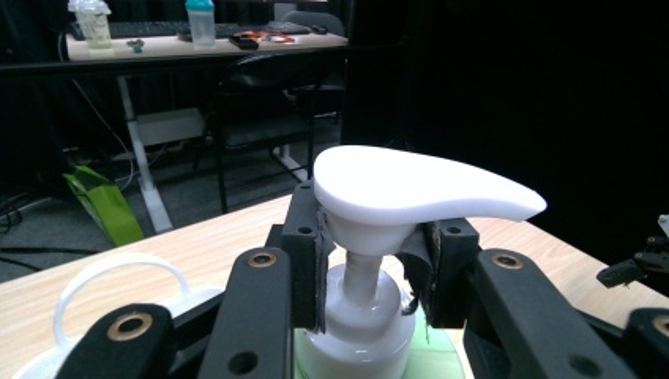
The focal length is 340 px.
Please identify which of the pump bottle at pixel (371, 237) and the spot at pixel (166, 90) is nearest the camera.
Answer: the pump bottle at pixel (371, 237)
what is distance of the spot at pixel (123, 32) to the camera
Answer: approx. 48.7 in
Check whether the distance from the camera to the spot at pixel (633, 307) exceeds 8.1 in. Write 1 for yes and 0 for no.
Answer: 1
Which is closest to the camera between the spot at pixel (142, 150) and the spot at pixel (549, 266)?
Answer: the spot at pixel (549, 266)
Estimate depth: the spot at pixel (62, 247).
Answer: approx. 53.2 in
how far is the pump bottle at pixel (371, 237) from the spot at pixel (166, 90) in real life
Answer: approx. 78.9 in
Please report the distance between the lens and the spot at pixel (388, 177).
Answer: approx. 3.5 in
